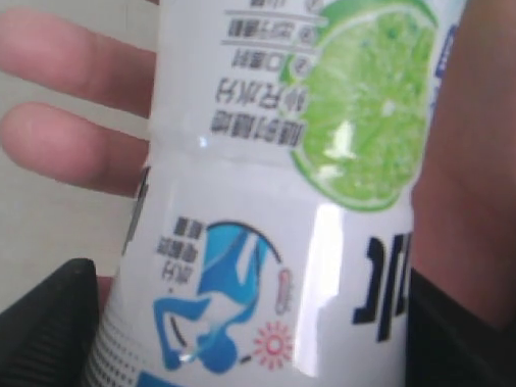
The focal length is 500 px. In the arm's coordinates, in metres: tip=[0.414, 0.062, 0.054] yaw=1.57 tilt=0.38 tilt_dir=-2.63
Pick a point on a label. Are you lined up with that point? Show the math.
Label: at (286, 188)
Where the gripper would land: (265, 234)
Error right in the image ≈ 0.016 m
Error up in the image ≈ 0.029 m
Image right, in the arm's axes = (cos(yaw), sin(yaw)) = (cos(1.57), sin(1.57)) = (0.001, 1.000)
Image up, in the arm's axes = (-sin(yaw), cos(yaw)) = (-1.000, 0.001)
Move = error right * image right + error up * image up = 0.016 * (0.001, 1.000) + 0.029 * (-1.000, 0.001) = (-0.029, 0.016) m
Target = tip + move = (0.414, 0.062) + (-0.029, 0.016) = (0.385, 0.078) m
Length of the move = sqrt((-0.029)^2 + 0.016^2) = 0.033 m
Lined up (within 0.02 m)? 0.033 >= 0.02, so no
